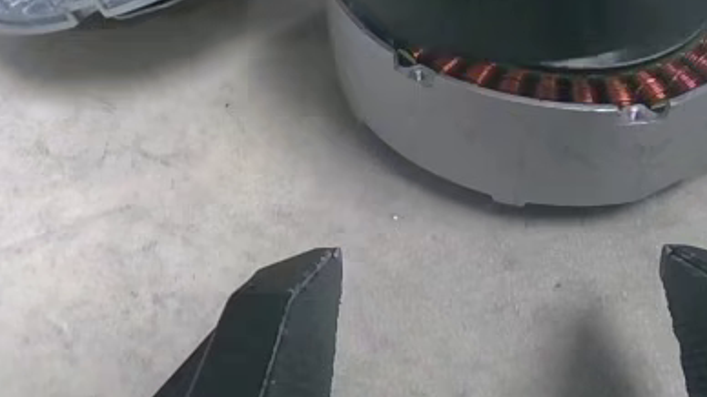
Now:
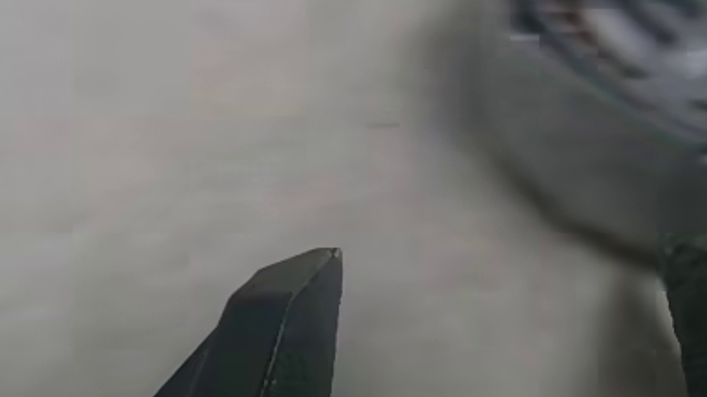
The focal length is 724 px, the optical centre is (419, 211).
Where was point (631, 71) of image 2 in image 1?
moved
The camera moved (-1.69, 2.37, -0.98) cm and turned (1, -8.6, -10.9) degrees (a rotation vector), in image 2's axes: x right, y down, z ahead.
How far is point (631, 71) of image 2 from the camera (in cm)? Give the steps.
In image 1: it moved, so can't triangulate
Depth: about 10.5 cm
